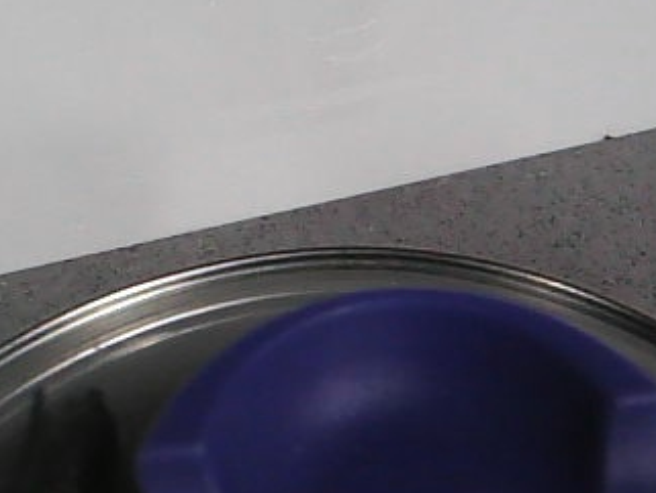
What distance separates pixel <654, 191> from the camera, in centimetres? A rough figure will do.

I'd estimate 44 centimetres.

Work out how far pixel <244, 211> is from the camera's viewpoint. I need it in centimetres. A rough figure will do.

41 centimetres.

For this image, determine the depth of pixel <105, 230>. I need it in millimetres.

Roughly 392 millimetres from the viewpoint.

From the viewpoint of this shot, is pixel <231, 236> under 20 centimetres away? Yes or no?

no

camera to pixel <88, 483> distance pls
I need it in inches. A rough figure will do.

Roughly 4 inches from the viewpoint.

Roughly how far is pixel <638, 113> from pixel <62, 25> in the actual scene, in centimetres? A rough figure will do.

Roughly 27 centimetres in a straight line.

